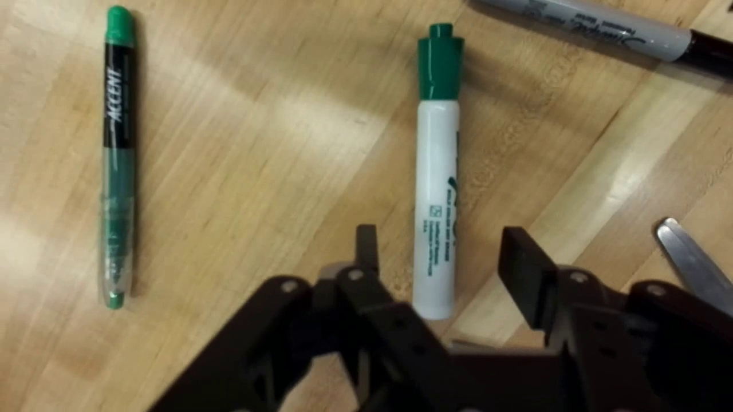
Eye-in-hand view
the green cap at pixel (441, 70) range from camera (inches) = 6.5
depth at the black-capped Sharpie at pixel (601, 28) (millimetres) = 164
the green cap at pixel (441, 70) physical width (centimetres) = 1.7
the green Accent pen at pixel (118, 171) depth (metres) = 0.186
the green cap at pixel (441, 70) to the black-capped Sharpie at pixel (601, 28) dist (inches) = 2.5
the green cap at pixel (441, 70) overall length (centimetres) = 2.8
